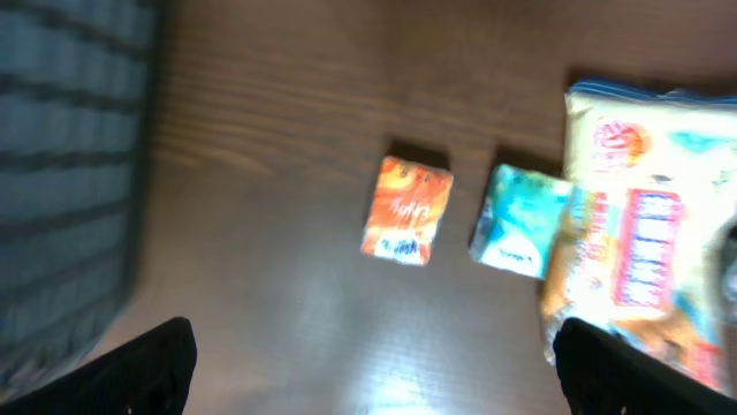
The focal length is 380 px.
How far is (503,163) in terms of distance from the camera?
11.48 inches

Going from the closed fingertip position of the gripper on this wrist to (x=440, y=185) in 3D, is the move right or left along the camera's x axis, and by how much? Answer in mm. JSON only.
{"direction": "right", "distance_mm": 50}

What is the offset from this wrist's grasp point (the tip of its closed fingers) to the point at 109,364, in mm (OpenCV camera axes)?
(-49, -4, -25)

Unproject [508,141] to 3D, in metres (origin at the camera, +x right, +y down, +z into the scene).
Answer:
(0.106, -0.052, 0.289)

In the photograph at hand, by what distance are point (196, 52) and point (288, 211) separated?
146 millimetres

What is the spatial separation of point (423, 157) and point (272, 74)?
0.136 m

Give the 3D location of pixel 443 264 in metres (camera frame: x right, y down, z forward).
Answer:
(0.059, 0.046, 0.305)

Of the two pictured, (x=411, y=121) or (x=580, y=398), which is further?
(x=411, y=121)

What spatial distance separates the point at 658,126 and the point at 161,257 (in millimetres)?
391

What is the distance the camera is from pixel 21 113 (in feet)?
0.583

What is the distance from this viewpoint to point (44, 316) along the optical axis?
221 millimetres

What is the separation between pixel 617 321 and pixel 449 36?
9.47 inches

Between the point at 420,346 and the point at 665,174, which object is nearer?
the point at 665,174

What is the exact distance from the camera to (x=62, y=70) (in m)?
0.198

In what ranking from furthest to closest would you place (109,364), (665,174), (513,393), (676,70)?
(513,393), (676,70), (665,174), (109,364)

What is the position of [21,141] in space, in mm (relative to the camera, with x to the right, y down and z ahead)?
(-170, -33, 180)

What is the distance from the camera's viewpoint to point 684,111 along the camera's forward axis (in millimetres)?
245

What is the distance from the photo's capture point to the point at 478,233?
28.5cm

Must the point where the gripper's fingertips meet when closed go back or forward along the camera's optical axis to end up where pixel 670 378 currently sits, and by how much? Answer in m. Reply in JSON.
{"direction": "back", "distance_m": 0.031}

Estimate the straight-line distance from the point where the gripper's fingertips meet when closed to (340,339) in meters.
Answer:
0.239

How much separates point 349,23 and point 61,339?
29.7 cm

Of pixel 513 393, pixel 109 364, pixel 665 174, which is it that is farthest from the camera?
pixel 513 393

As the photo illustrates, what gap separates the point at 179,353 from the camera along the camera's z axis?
91 mm

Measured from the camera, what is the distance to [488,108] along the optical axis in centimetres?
28.7

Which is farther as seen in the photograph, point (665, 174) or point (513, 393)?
point (513, 393)

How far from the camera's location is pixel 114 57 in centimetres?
23.6

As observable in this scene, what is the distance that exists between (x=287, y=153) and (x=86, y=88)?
0.133 m
